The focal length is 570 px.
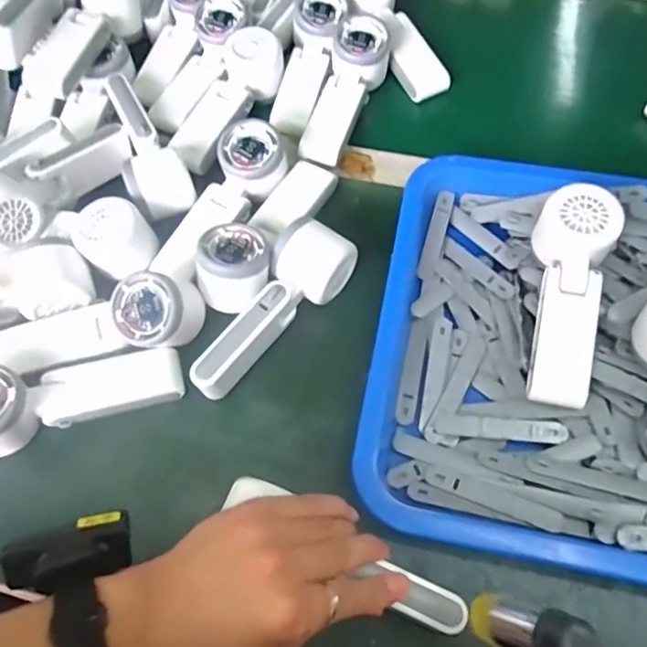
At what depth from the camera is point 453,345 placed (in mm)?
459

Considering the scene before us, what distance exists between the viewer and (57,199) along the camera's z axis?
514 mm

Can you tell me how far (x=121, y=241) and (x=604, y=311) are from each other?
387 mm

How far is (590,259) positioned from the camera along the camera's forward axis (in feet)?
1.397

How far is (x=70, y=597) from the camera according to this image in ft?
1.041

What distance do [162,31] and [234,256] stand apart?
0.338 m

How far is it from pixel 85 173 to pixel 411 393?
14.10 inches

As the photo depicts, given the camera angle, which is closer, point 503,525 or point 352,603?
point 352,603

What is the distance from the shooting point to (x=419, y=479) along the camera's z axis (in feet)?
1.346

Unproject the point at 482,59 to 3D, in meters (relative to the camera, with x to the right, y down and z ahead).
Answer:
(0.283, -0.470, 1.011)

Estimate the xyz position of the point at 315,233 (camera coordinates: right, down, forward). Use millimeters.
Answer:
(-6, -72, 455)

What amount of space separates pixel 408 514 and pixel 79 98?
50.8cm

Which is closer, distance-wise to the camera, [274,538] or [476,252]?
[274,538]

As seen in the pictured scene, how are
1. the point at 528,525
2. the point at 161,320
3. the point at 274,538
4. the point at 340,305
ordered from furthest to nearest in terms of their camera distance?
the point at 340,305 → the point at 161,320 → the point at 528,525 → the point at 274,538

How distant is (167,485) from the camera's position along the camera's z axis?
45.2cm

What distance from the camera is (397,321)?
0.445m

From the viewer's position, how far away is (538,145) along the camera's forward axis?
1156mm

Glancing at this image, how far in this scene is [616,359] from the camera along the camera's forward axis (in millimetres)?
426

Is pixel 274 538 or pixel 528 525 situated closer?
pixel 274 538

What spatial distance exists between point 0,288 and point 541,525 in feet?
1.490

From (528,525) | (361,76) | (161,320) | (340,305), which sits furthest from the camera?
(361,76)

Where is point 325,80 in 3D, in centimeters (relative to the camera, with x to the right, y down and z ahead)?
(0.2, -25.0, 58.5)

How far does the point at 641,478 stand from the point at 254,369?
11.55 inches
